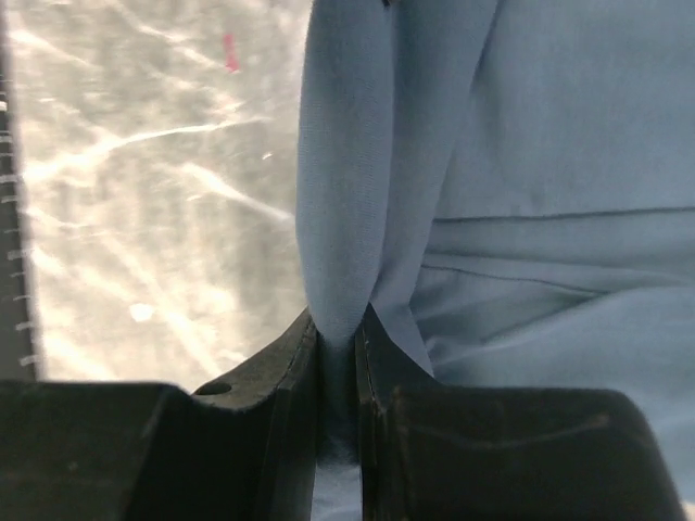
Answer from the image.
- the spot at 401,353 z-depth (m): 0.097
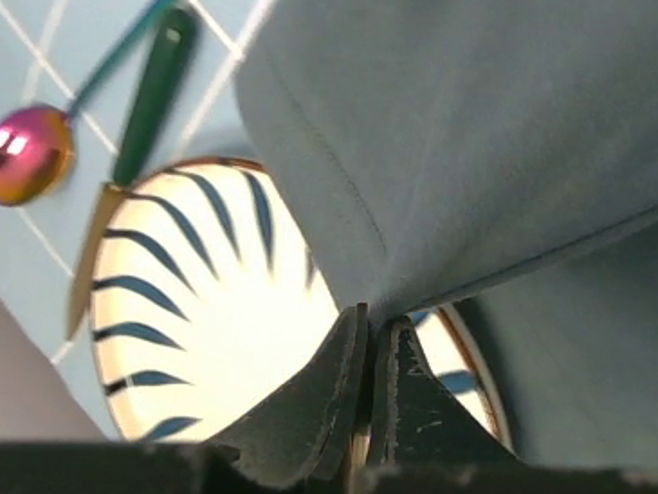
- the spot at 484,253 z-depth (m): 0.156
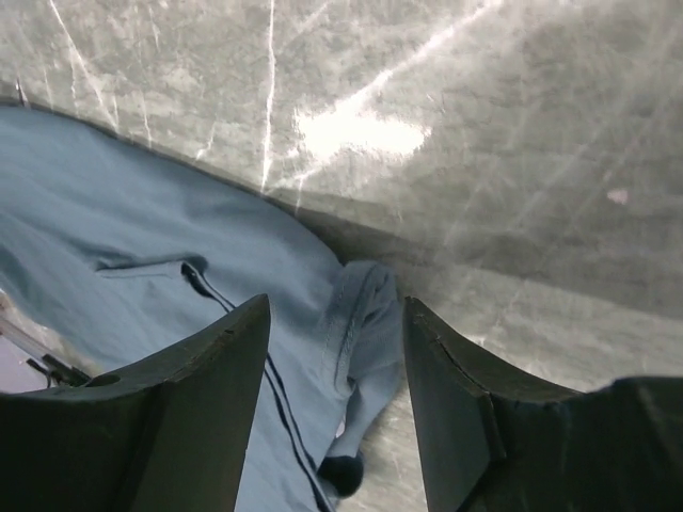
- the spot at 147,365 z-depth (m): 0.086
